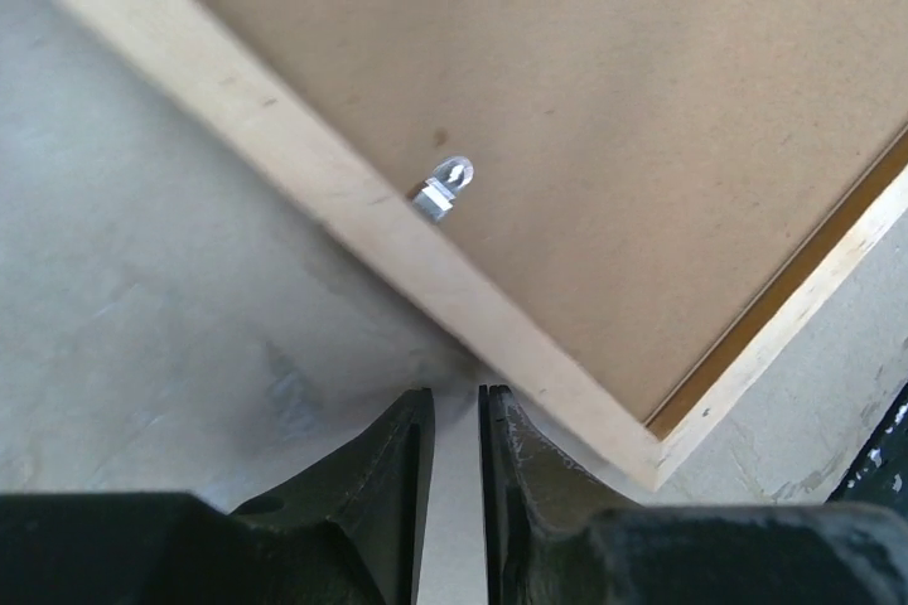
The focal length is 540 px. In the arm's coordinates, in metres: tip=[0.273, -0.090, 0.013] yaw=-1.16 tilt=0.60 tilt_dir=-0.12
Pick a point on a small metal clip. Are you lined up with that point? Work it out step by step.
Small metal clip: pixel (453, 173)
Where the gripper would land if lowered straight down: (450, 387)
Error right in the image ≈ -0.001 m
Error up in the image ≈ 0.060 m
Image right, in the arm's axes = (cos(yaw), sin(yaw)) = (cos(-1.16), sin(-1.16)) = (0.399, -0.917)
Image up, in the arm's axes = (-sin(yaw), cos(yaw)) = (0.917, 0.399)
Move = error right * image right + error up * image up = -0.001 * (0.399, -0.917) + 0.060 * (0.917, 0.399) = (0.055, 0.025) m
Goal = tip + move = (0.273, -0.090) + (0.055, 0.025) = (0.328, -0.065) m
Length of the move = sqrt(0.055^2 + 0.025^2) = 0.060 m
Lined up (within 0.02 m)? 0.060 >= 0.02, so no
